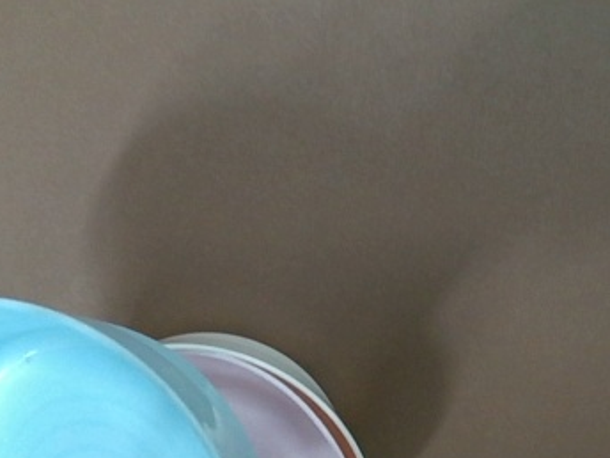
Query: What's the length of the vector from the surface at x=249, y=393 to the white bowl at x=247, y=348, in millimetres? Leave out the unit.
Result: 21
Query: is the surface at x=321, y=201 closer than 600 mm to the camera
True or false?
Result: True.
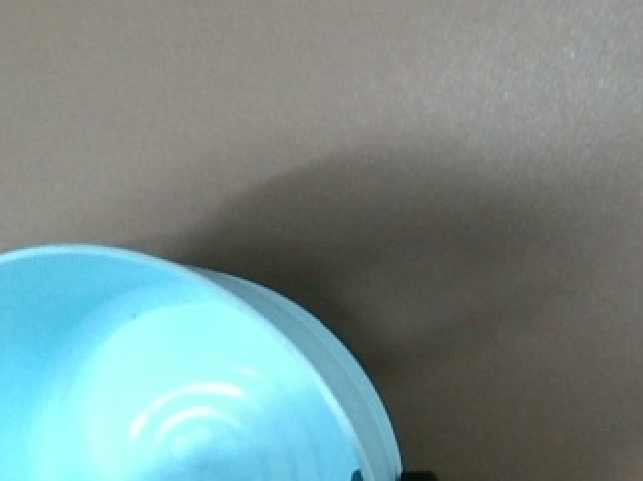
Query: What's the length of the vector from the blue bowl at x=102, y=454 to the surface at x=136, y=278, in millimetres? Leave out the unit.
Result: 50
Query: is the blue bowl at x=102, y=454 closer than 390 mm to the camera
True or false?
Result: True.
